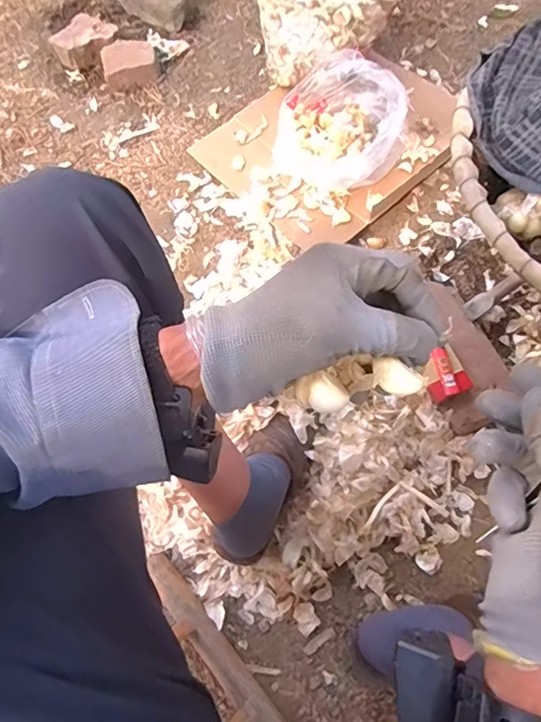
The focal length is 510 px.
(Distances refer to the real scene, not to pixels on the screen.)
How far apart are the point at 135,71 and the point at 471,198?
934mm

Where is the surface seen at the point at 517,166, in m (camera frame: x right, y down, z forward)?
(0.255, -0.201, 0.526)

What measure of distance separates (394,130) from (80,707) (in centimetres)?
97.5

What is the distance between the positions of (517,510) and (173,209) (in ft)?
2.851

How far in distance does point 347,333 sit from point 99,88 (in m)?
1.125

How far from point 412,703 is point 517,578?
0.083m

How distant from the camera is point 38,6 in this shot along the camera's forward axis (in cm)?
124.2

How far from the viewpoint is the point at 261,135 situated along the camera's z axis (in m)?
1.048

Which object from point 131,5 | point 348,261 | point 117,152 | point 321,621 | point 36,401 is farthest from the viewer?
point 131,5

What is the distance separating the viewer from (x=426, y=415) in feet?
2.455

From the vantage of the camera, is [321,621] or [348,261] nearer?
[348,261]

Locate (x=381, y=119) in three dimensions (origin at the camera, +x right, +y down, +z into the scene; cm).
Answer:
(22.2, -48.3, 101.8)

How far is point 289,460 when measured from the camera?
2.260 feet

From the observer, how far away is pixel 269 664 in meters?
0.669

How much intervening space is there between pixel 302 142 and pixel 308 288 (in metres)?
0.802

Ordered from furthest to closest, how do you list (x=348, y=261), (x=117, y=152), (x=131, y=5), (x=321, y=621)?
(x=131, y=5), (x=117, y=152), (x=321, y=621), (x=348, y=261)

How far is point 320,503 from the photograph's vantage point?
2.256 feet

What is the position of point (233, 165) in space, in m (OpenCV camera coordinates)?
(-0.073, -0.390, 1.011)

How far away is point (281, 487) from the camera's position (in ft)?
2.166

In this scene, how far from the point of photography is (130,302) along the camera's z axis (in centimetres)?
31.8

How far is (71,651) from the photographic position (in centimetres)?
31.6

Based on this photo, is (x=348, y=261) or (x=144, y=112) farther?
(x=144, y=112)
